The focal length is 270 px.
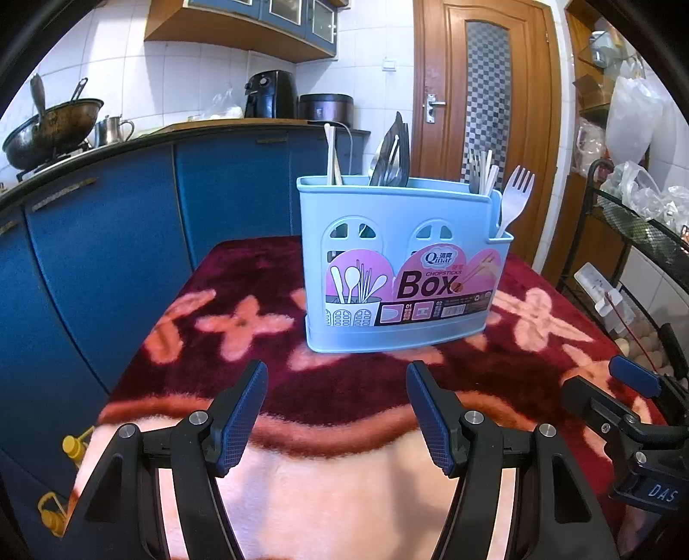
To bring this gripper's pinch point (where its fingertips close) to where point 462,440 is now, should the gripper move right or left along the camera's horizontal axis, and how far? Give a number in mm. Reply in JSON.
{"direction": "right", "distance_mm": 38}

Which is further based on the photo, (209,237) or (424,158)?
(424,158)

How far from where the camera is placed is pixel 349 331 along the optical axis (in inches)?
8.74

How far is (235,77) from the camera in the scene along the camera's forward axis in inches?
37.45

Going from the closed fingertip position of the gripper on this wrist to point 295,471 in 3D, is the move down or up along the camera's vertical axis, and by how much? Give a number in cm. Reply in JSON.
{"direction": "down", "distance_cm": 6.9}

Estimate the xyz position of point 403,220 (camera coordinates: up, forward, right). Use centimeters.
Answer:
(5.1, 17.4, 4.4)

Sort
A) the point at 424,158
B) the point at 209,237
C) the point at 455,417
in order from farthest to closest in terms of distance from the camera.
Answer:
the point at 424,158 > the point at 209,237 > the point at 455,417

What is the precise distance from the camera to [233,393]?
8.6cm

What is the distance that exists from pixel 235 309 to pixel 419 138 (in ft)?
4.74

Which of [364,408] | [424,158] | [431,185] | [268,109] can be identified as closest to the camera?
[364,408]

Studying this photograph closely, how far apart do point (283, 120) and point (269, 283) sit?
734mm

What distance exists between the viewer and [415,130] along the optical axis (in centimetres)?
125.1

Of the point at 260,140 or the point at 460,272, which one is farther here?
the point at 260,140

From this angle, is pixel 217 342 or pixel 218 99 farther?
pixel 218 99

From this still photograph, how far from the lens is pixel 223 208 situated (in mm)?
678

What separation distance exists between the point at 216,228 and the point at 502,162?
1442 millimetres

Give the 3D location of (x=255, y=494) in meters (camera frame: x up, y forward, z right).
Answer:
(-0.113, 0.115, -0.048)

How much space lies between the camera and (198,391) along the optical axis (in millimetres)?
175

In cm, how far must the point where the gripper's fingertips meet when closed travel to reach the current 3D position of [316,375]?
8.1

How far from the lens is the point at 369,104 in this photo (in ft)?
4.21

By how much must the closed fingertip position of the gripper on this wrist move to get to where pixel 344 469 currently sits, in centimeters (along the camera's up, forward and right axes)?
(-6.8, 0.3, 0.3)

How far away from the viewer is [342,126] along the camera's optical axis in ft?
3.70

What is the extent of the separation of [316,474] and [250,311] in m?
0.19

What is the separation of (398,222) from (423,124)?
1.44m

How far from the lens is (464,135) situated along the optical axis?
1.15 m

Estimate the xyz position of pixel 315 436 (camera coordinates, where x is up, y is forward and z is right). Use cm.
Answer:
(-9.0, 15.3, -1.5)

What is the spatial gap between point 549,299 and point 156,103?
137.3cm
